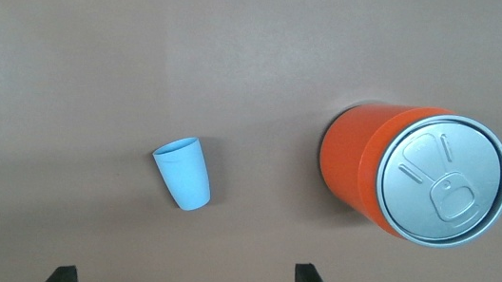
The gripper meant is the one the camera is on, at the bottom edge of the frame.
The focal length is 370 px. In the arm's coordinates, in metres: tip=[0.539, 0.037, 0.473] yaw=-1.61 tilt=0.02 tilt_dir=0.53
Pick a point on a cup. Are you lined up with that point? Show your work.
Cup: at (181, 160)
Where the gripper would land: (206, 144)
Gap right in the image ≈ -0.038 m
Gap up in the image ≈ -0.018 m
Image right, in the arm's axes = (cos(yaw), sin(yaw)) = (cos(-1.61), sin(-1.61)) = (-0.039, -0.999)
Image up, in the arm's axes = (-sin(yaw), cos(yaw)) = (0.999, -0.039)
Move = gap right × image right + gap up × image up = -0.038 × (-0.039, -0.999) + (-0.018) × (0.999, -0.039) = (-0.016, 0.039) m
Goal = tip + move = (0.539, 0.037) + (-0.016, 0.039) = (0.523, 0.076) m
Length of the move = √((-0.016)² + 0.039²) = 0.042 m
Lined up (within 0.02 m)? 0.042 ≥ 0.02, so no
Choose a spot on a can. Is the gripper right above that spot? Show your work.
Can: at (425, 172)
Where the gripper would land: (206, 144)
Gap right in the image ≈ 0.268 m
Gap up in the image ≈ -0.013 m
Image right, in the arm's axes = (cos(yaw), sin(yaw)) = (cos(-1.61), sin(-1.61)) = (-0.039, -0.999)
Image up, in the arm's axes = (-sin(yaw), cos(yaw)) = (0.999, -0.039)
Move = gap right × image right + gap up × image up = 0.268 × (-0.039, -0.999) + (-0.013) × (0.999, -0.039) = (-0.023, -0.267) m
Goal = tip + move = (0.539, 0.037) + (-0.023, -0.267) = (0.516, -0.230) m
Length of the move = √((-0.023)² + (-0.267)²) = 0.268 m
Lined up (within 0.02 m)? 0.268 ≥ 0.02, so no
